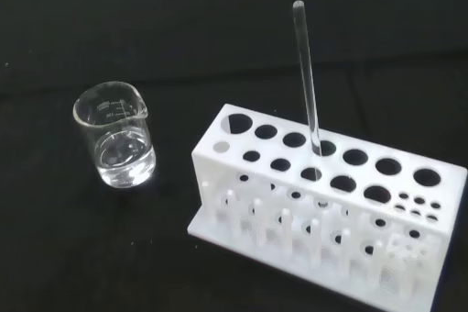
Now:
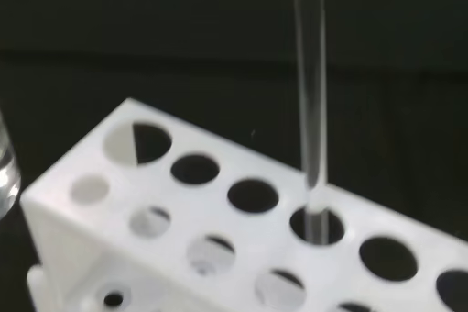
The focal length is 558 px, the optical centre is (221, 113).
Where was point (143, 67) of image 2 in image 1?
[201, 81]
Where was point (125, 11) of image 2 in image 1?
[180, 45]
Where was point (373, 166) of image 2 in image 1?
[344, 120]
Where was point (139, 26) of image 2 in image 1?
[192, 54]
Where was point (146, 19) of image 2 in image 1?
[195, 49]
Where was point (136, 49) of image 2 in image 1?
[194, 70]
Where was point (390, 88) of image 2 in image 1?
[351, 72]
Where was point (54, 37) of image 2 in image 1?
[142, 69]
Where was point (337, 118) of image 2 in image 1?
[321, 95]
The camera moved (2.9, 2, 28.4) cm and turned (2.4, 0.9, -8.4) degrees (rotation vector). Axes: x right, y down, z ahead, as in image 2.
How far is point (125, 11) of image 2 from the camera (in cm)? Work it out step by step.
Match in image 1: (180, 45)
Lens distortion: small
Without the rotation = (180, 45) rotated by (-2.4, -0.9, 8.4) degrees = (180, 63)
Shift in x = 180 - 125 = 55 px
Pixels from centre = 180 - 221 = -41 px
Depth = (focal length · move right - pixels from centre · move ahead) / shift = (558 · 2.9 - (-41) · 28.4) / 55 = (1618.2 - (-1164.4)) / 55 = 2782.6 / 55 = 50.6 cm
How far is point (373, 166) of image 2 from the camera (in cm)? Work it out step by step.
Match in image 1: (344, 120)
Lens distortion: small
Without the rotation = (344, 120) rotated by (-2.4, -0.9, 8.4) degrees = (331, 161)
Shift in x = 331 - 373 = -42 px
Pixels from centre = 331 - 221 = 110 px
Depth = (focal length · move right - pixels from centre · move ahead) / shift = (558 · 2.9 - 110 · 28.4) / (-42) = (1618.2 - 3124) / (-42) = -1505.8 / (-42) = 35.9 cm
